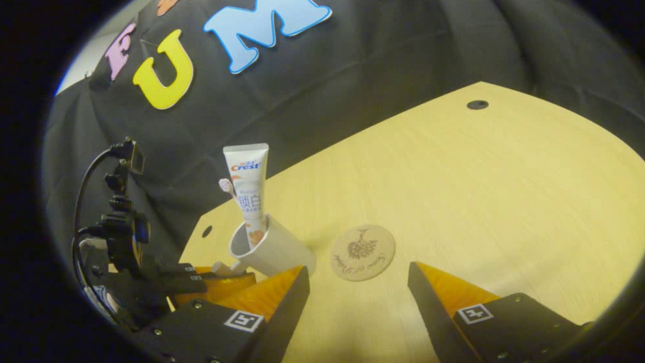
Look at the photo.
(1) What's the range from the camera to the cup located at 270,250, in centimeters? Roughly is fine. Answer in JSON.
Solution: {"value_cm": 24}
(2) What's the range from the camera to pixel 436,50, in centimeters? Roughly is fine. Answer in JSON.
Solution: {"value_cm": 42}
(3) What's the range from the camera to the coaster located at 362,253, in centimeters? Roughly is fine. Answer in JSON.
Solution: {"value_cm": 26}
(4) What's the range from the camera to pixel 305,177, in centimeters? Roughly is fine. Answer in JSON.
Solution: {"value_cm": 57}
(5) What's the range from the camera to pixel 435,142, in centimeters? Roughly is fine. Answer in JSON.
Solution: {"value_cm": 38}
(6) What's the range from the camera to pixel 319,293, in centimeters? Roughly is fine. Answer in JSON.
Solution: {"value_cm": 25}
